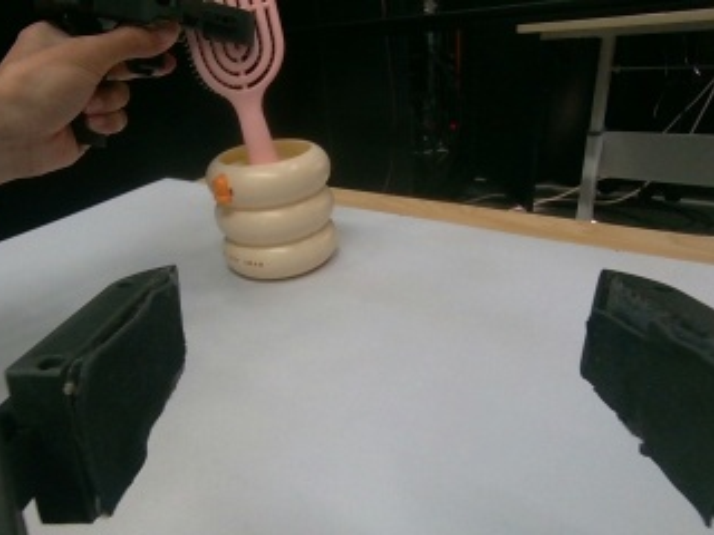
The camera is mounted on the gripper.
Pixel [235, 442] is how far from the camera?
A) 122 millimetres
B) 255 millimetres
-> B
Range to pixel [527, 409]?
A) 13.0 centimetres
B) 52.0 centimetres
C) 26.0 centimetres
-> C
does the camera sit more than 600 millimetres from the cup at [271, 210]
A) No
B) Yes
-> A
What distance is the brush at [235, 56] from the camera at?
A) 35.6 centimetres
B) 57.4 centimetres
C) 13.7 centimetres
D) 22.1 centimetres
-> A
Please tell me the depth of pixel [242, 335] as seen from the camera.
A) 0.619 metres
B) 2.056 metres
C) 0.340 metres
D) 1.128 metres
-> C
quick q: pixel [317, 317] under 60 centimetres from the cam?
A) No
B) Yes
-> B
